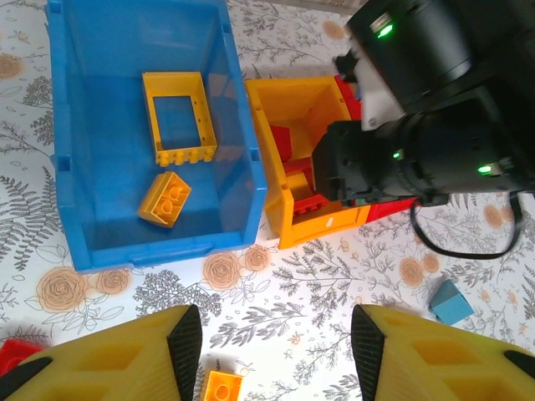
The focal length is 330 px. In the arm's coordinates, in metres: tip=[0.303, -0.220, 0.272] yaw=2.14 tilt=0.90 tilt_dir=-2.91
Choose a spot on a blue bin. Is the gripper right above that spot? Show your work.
Blue bin: pixel (104, 42)
Spot straight below the gripper: (175, 328)
Error right in the image ≈ -0.102 m
Error up in the image ≈ 0.266 m
Image right, in the arm's axes = (cos(yaw), sin(yaw)) = (cos(2.14), sin(2.14)) = (-0.539, 0.842)
Image up, in the arm's axes = (-sin(yaw), cos(yaw)) = (-0.842, -0.539)
Move = error right × image right + error up × image up = -0.102 × (-0.539, 0.842) + 0.266 × (-0.842, -0.539) = (-0.169, -0.229) m
Target = tip + move = (0.303, -0.220) + (-0.169, -0.229) = (0.134, -0.449) m
Distance to move = √((-0.169)² + (-0.229)²) = 0.285 m
Lined up (within 0.02 m)? 0.285 ≥ 0.02, so no
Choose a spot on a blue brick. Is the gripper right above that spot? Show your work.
Blue brick: pixel (450, 307)
Spot straight below the gripper: (175, 328)
Error right in the image ≈ 0.336 m
Error up in the image ≈ 0.024 m
Image right, in the arm's axes = (cos(yaw), sin(yaw)) = (cos(2.14), sin(2.14)) = (-0.539, 0.842)
Image up, in the arm's axes = (-sin(yaw), cos(yaw)) = (-0.842, -0.539)
Move = error right × image right + error up × image up = 0.336 × (-0.539, 0.842) + 0.024 × (-0.842, -0.539) = (-0.201, 0.270) m
Target = tip + move = (0.303, -0.220) + (-0.201, 0.270) = (0.102, 0.050) m
Distance to move = √((-0.201)² + 0.270²) = 0.337 m
Lined up (within 0.02 m)? 0.337 ≥ 0.02, so no
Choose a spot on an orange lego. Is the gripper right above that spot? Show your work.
Orange lego: pixel (164, 200)
Spot straight below the gripper: (175, 328)
Error right in the image ≈ -0.025 m
Error up in the image ≈ 0.117 m
Image right, in the arm's axes = (cos(yaw), sin(yaw)) = (cos(2.14), sin(2.14)) = (-0.539, 0.842)
Image up, in the arm's axes = (-sin(yaw), cos(yaw)) = (-0.842, -0.539)
Move = error right × image right + error up × image up = -0.025 × (-0.539, 0.842) + 0.117 × (-0.842, -0.539) = (-0.085, -0.084) m
Target = tip + move = (0.303, -0.220) + (-0.085, -0.084) = (0.218, -0.304) m
Distance to move = √((-0.085)² + (-0.084)²) = 0.120 m
Lined up (within 0.02 m)? 0.120 ≥ 0.02, so no
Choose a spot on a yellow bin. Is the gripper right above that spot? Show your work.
Yellow bin: pixel (303, 104)
Spot straight below the gripper: (175, 328)
Error right in the image ≈ 0.127 m
Error up in the image ≈ 0.264 m
Image right, in the arm's axes = (cos(yaw), sin(yaw)) = (cos(2.14), sin(2.14)) = (-0.539, 0.842)
Image up, in the arm's axes = (-sin(yaw), cos(yaw)) = (-0.842, -0.539)
Move = error right × image right + error up × image up = 0.127 × (-0.539, 0.842) + 0.264 × (-0.842, -0.539) = (-0.291, -0.035) m
Target = tip + move = (0.303, -0.220) + (-0.291, -0.035) = (0.012, -0.255) m
Distance to move = √((-0.291)² + (-0.035)²) = 0.293 m
Lined up (within 0.02 m)? 0.293 ≥ 0.02, so no
